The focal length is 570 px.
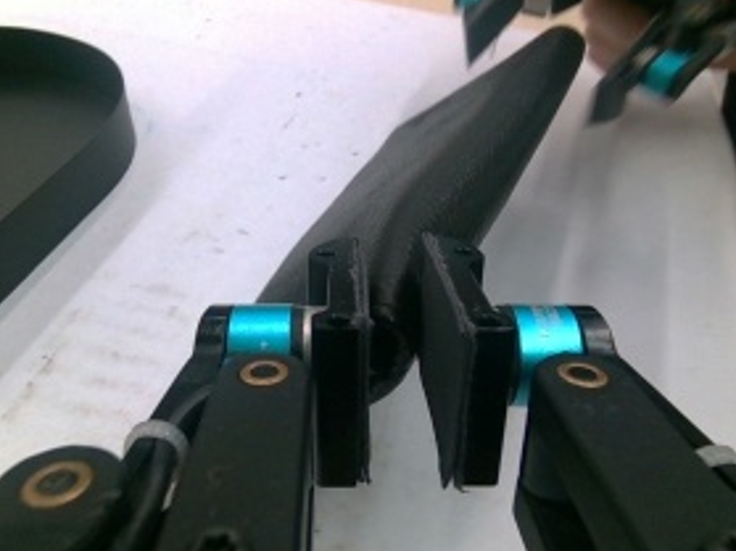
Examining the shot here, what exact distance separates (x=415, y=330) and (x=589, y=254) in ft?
0.528

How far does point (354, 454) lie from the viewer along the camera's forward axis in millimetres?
85

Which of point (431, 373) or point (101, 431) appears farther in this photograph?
point (101, 431)

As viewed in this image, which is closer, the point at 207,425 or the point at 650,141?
the point at 207,425

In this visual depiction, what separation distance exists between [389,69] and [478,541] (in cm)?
28.1

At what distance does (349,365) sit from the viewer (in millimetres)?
82

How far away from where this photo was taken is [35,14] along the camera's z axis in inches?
15.05

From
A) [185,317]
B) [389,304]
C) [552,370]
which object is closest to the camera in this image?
[552,370]

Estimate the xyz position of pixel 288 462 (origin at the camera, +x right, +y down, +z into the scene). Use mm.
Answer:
(-8, 19, 57)

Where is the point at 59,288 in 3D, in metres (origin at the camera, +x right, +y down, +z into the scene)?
(-0.122, 0.005, 0.221)

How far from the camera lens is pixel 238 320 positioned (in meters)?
0.087

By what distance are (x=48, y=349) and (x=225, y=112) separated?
0.548ft

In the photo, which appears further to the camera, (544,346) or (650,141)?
(650,141)

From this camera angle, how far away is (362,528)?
169mm

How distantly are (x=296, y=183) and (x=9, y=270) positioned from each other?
0.128 meters

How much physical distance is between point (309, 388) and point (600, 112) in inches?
7.52

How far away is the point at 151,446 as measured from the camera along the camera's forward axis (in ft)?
0.211

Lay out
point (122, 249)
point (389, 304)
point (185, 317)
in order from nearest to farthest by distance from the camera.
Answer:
1. point (389, 304)
2. point (185, 317)
3. point (122, 249)

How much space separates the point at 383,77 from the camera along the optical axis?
1.154 feet

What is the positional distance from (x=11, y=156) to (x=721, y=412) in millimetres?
326

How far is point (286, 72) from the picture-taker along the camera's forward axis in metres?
0.349

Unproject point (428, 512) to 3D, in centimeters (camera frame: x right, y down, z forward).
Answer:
(1.8, 7.2, 17.4)

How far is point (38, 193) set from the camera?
0.708 ft
